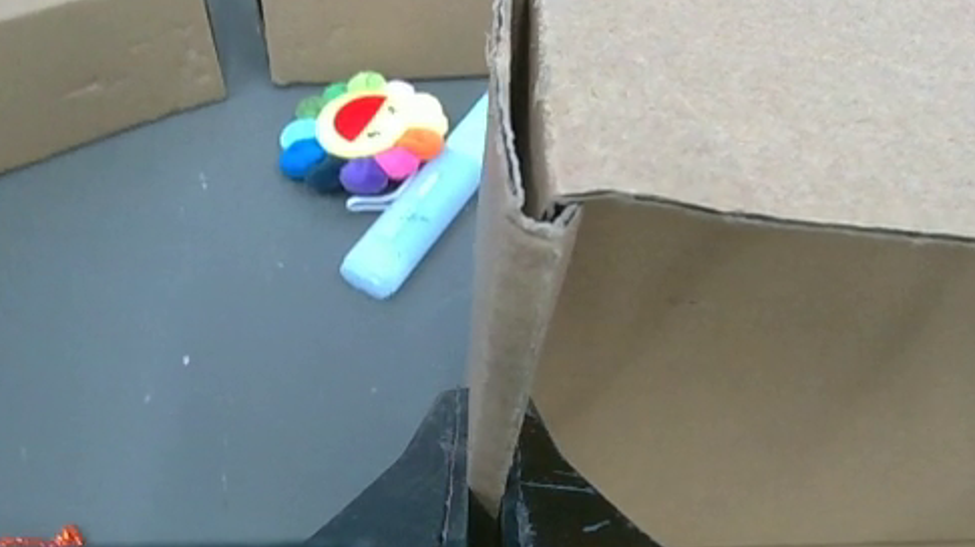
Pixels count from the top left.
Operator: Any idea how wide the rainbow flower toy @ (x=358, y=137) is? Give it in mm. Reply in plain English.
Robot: To grasp the rainbow flower toy @ (x=358, y=137), the gripper must open about 70 millimetres.
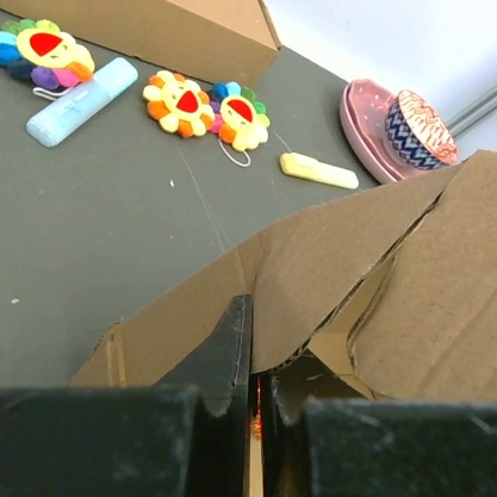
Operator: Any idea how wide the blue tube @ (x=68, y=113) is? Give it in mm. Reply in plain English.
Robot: To grasp the blue tube @ (x=68, y=113), the gripper must open about 23 millimetres.
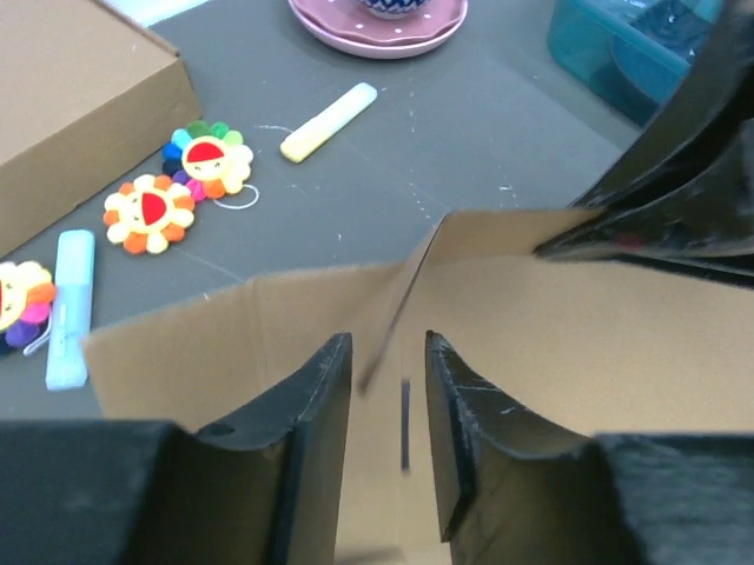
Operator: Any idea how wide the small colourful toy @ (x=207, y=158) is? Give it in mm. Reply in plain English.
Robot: To grasp the small colourful toy @ (x=207, y=158), the gripper must open about 74 millimetres.
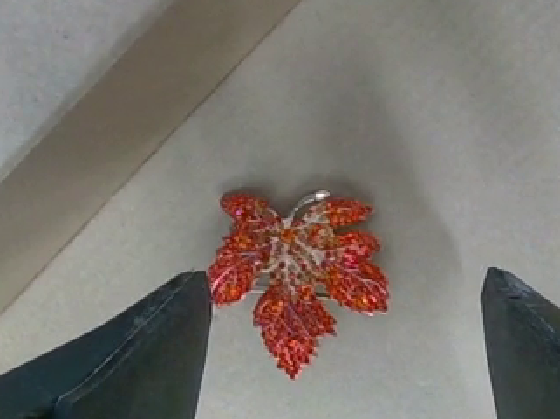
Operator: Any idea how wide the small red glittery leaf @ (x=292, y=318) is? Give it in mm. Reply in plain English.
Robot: To grasp the small red glittery leaf @ (x=292, y=318), the gripper must open about 19 millimetres.
